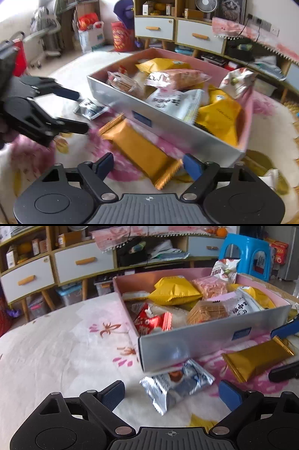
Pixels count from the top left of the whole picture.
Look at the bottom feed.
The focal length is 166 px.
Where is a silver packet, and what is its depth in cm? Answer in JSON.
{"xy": [177, 386], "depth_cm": 14.2}
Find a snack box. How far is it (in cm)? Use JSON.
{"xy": [217, 337], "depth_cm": 17.7}
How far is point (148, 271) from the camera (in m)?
1.072
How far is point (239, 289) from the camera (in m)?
0.229
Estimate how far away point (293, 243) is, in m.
1.287
